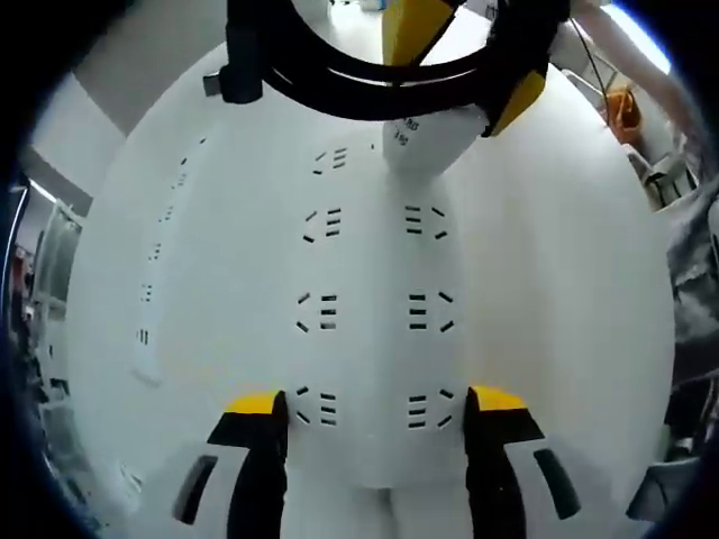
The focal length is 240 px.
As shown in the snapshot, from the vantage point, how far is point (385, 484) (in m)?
0.09

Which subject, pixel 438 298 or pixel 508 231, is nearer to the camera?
pixel 438 298

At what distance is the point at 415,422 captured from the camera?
0.300 ft

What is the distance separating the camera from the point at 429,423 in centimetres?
9.1

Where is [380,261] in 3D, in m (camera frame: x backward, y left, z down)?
(-0.113, -0.005, -0.010)

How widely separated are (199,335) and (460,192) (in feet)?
0.67

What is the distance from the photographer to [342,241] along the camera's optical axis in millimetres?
120

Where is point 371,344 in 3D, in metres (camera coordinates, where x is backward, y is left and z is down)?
(-0.103, 0.000, 0.027)

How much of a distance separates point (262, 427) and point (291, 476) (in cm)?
5.7

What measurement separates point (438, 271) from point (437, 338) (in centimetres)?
3.1

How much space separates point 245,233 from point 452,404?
161 mm

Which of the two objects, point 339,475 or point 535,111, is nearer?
point 339,475

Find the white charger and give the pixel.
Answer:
(425, 139)

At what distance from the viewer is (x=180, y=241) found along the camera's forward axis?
6.00 inches

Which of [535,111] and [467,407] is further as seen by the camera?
[535,111]

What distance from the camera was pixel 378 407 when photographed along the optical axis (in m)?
0.09

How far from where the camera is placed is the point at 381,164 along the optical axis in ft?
0.42

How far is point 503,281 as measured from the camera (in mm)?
127

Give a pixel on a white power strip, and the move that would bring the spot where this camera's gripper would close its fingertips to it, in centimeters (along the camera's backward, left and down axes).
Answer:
(370, 281), offset (1.3, -0.2, -5.1)
